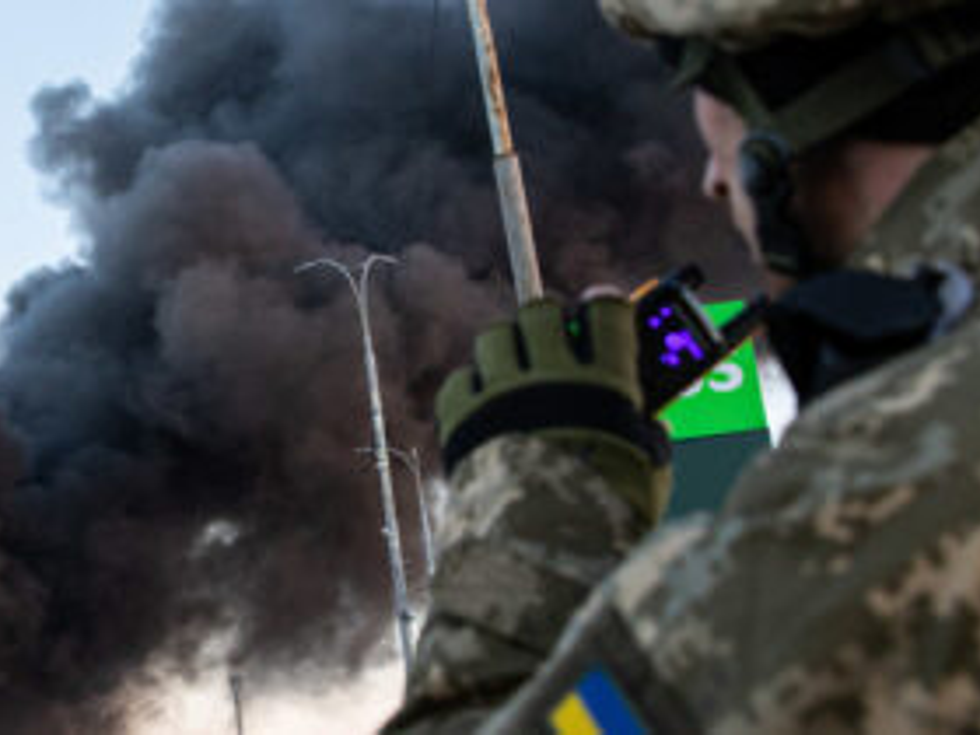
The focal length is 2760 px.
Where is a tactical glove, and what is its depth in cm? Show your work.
Location: (561, 393)
Endpoints: (456, 372), (666, 432)
Size in the image = sqrt((666 - 456)**2 + (432 - 372)**2) = 218 px
True size ~ 11.0 cm
Distance from the camera = focal length * true size / size in the image = 2760 * 11.0 / 218 = 139.3 cm
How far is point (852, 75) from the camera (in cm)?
134.0
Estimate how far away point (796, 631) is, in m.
1.271
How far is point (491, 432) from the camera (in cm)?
138.7
